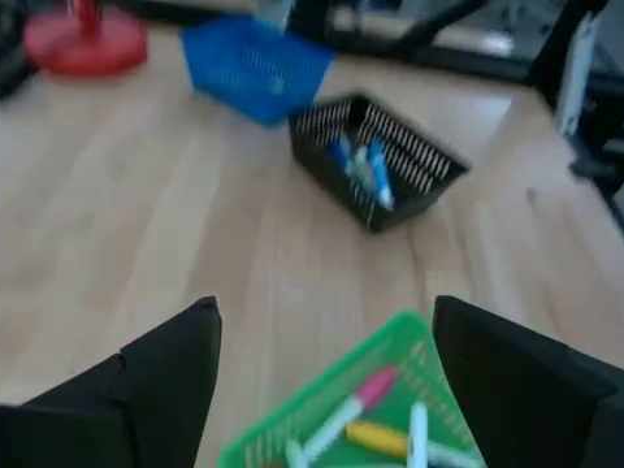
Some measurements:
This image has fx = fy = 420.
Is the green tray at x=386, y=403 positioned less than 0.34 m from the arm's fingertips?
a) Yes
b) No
a
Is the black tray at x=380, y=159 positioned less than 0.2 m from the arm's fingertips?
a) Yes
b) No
b
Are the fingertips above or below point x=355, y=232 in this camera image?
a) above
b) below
b
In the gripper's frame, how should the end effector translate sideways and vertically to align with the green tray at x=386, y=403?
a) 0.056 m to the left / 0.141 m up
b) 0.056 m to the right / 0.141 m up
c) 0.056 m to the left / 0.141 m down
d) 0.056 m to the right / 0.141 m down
d
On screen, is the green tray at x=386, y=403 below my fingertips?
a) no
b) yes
b
